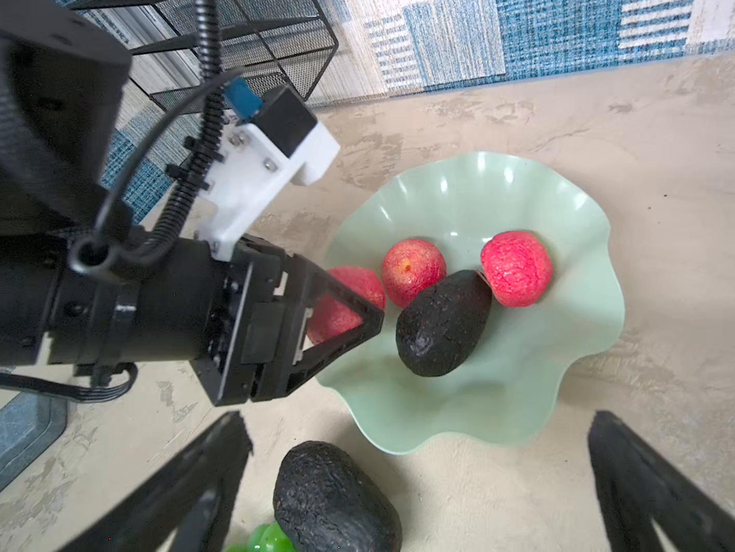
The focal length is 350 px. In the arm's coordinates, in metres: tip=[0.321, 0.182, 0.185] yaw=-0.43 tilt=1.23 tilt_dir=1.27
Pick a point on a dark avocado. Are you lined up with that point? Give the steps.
Dark avocado: at (442, 321)
Going straight down, the gripper lands at: (510, 512)
Offset right in the image ≈ -0.018 m
Offset up in the image ≈ 0.092 m
Image right, in the arm's axes = (cos(yaw), sin(yaw)) = (cos(-0.43), sin(-0.43)) = (0.909, -0.417)
Image up, in the arm's axes = (-sin(yaw), cos(yaw)) = (0.417, 0.909)
Move = offset right × image right + offset up × image up = -0.018 × (0.909, -0.417) + 0.092 × (0.417, 0.909) = (0.022, 0.091) m
New position = tip + move = (0.321, 0.182) + (0.022, 0.091) = (0.343, 0.273) m
Distance to move = √(0.022² + 0.091²) = 0.094 m
Lined up (within 0.02 m)? 0.094 ≥ 0.02, so no
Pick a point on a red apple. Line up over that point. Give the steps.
Red apple: at (414, 267)
Going straight down, the gripper lands at: (510, 512)
Offset right in the image ≈ -0.041 m
Offset up in the image ≈ 0.147 m
Image right, in the arm's axes = (cos(yaw), sin(yaw)) = (cos(-0.43), sin(-0.43)) = (0.909, -0.417)
Image up, in the arm's axes = (-sin(yaw), cos(yaw)) = (0.417, 0.909)
Move = offset right × image right + offset up × image up = -0.041 × (0.909, -0.417) + 0.147 × (0.417, 0.909) = (0.024, 0.151) m
New position = tip + move = (0.321, 0.182) + (0.024, 0.151) = (0.345, 0.333) m
Distance to move = √(0.024² + 0.151²) = 0.153 m
Lined up before moving (within 0.02 m)? 0.153 ≥ 0.02, so no
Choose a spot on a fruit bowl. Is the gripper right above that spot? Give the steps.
Fruit bowl: at (460, 199)
Going straight down, the gripper lands at: (510, 512)
Offset right in the image ≈ 0.001 m
Offset up in the image ≈ 0.217 m
Image right, in the arm's axes = (cos(yaw), sin(yaw)) = (cos(-0.43), sin(-0.43)) = (0.909, -0.417)
Image up, in the arm's axes = (-sin(yaw), cos(yaw)) = (0.417, 0.909)
Move = offset right × image right + offset up × image up = 0.001 × (0.909, -0.417) + 0.217 × (0.417, 0.909) = (0.091, 0.197) m
New position = tip + move = (0.321, 0.182) + (0.091, 0.197) = (0.412, 0.379) m
Distance to move = √(0.091² + 0.197²) = 0.217 m
Lined up (within 0.02 m)? 0.217 ≥ 0.02, so no
